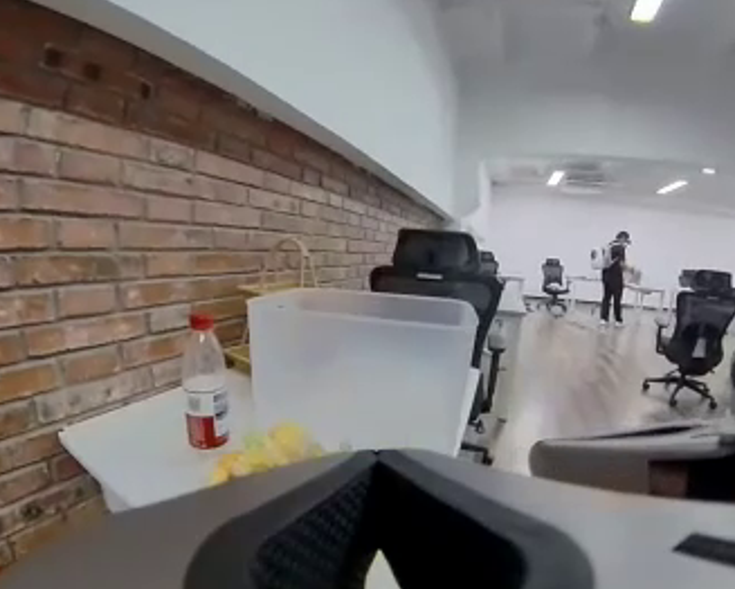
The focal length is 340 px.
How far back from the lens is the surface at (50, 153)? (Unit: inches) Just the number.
14.9

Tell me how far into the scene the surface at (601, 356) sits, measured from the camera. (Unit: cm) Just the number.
305.1

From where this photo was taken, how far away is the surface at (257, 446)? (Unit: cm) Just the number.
37.6

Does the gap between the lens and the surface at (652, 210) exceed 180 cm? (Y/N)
Y

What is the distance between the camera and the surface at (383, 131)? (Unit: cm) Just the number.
126.4

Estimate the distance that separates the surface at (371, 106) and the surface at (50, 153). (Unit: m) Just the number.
1.031

